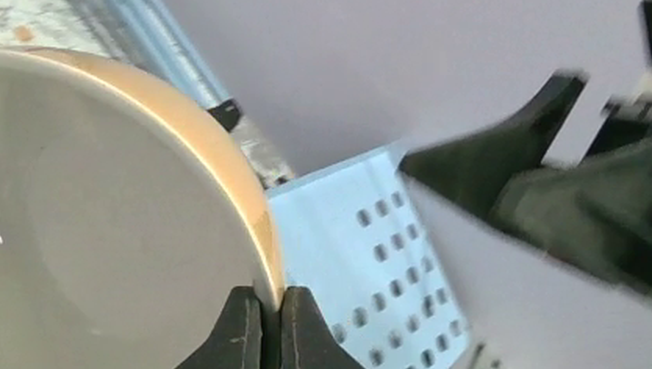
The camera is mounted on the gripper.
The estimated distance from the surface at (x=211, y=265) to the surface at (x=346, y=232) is 0.545 meters.
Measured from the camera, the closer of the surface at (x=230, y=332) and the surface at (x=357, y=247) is the surface at (x=230, y=332).
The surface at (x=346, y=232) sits 0.720 meters from the camera.
